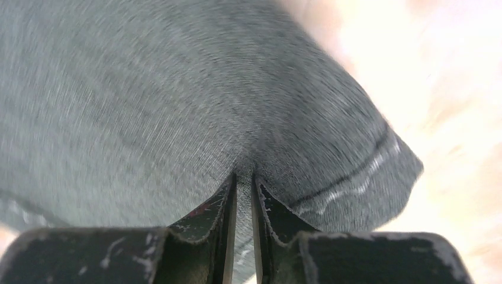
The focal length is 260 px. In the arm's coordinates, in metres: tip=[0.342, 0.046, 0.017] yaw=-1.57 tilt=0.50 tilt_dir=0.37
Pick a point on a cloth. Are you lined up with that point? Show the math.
Cloth: at (166, 93)
Going straight down, the gripper lands at: (244, 178)
Gap right in the picture ≈ -0.043 m
Gap up in the picture ≈ 0.049 m
Picture right, in the arm's axes = (cos(yaw), sin(yaw)) = (cos(-1.57), sin(-1.57)) = (0.001, -1.000)
Picture up, in the arm's axes = (-sin(yaw), cos(yaw)) = (1.000, 0.001)
Move = gap right · picture right + gap up · picture up = -0.043 · (0.001, -1.000) + 0.049 · (1.000, 0.001) = (0.049, 0.043) m
New position = tip + move = (0.342, 0.046) + (0.049, 0.043) = (0.391, 0.089) m
Distance to move = √(0.049² + 0.043²) = 0.065 m
Lined up (within 0.02 m)? 0.065 ≥ 0.02, so no
